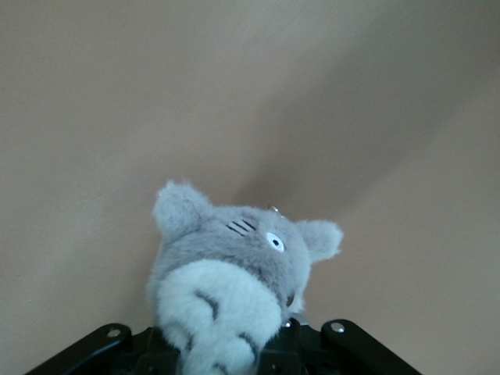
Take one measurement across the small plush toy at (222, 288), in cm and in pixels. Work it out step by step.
Physical span ≈ 5.6 cm
Edges: (152, 270), (298, 309)
Span in the image = √((298 - 152)² + (309 - 270)²) = 151 px
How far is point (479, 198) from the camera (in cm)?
24.9
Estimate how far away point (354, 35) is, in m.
0.21
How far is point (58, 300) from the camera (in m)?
0.26
